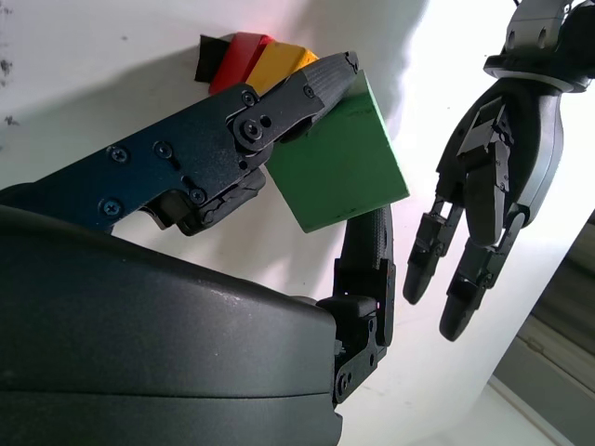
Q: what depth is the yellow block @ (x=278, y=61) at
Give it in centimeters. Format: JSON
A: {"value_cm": 18.7}
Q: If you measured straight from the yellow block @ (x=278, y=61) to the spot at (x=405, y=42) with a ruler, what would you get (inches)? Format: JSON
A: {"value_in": 6.9}
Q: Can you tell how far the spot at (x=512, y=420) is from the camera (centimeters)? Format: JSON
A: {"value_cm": 83.4}
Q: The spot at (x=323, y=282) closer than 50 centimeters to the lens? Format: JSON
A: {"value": true}
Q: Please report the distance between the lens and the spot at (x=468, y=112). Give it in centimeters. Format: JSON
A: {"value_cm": 28.7}
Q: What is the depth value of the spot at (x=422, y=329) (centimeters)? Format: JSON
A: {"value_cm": 53.8}
